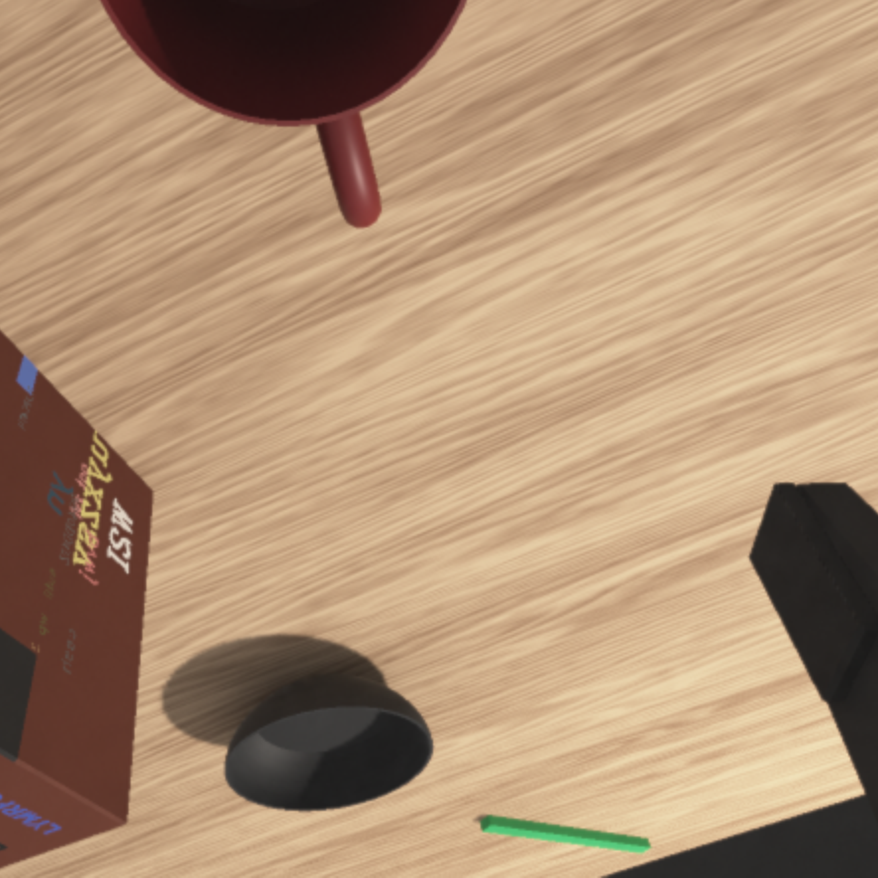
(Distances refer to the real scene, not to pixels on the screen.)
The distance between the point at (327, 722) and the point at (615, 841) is 295 mm.
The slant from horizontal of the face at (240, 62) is 88 deg.
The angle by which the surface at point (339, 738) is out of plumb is 89 deg.
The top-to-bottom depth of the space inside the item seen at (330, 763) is 25 mm.
